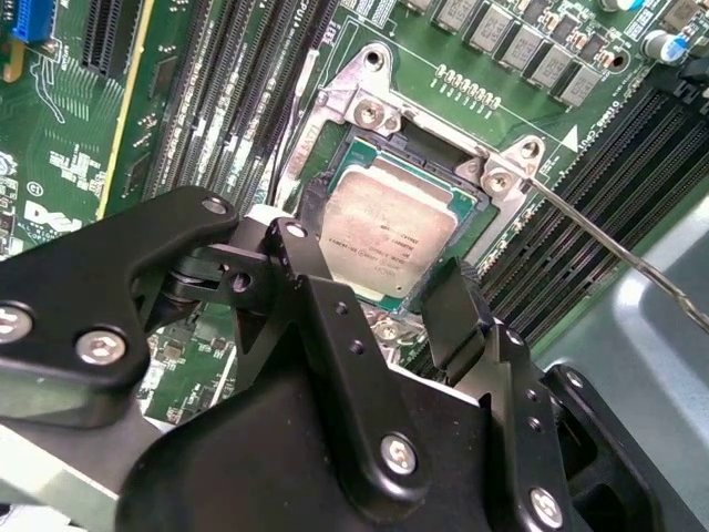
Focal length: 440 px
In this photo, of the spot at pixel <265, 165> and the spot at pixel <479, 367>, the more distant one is the spot at pixel <265, 165>.
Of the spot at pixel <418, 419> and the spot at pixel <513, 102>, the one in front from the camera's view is the spot at pixel <418, 419>.
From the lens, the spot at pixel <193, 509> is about 2.0in away.
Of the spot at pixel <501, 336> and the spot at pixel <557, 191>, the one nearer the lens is the spot at pixel <501, 336>.
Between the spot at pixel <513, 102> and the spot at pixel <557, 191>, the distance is 1.4in.
